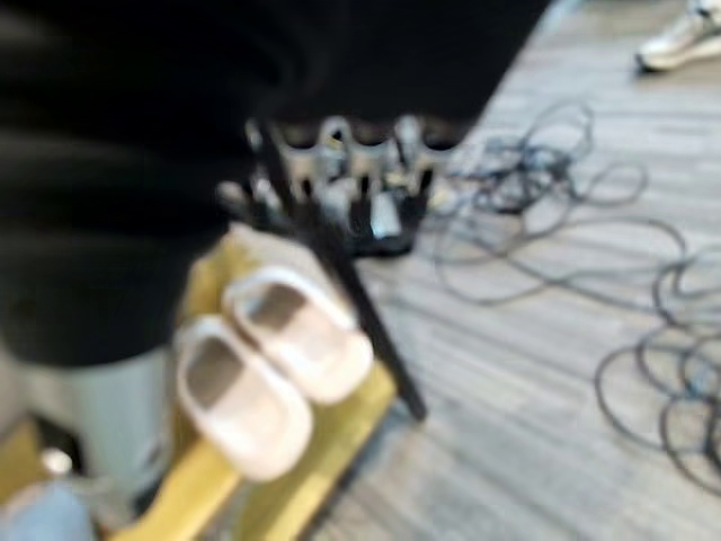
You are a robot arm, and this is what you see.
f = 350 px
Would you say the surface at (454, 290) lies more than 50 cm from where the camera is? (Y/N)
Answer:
Y
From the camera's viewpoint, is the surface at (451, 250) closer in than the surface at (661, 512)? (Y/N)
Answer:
N
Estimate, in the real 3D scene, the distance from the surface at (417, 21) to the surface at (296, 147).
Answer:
6.6 cm
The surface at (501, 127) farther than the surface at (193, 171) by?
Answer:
109.7 cm
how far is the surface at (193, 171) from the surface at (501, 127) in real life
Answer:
132.2 cm
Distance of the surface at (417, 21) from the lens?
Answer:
6.8 cm
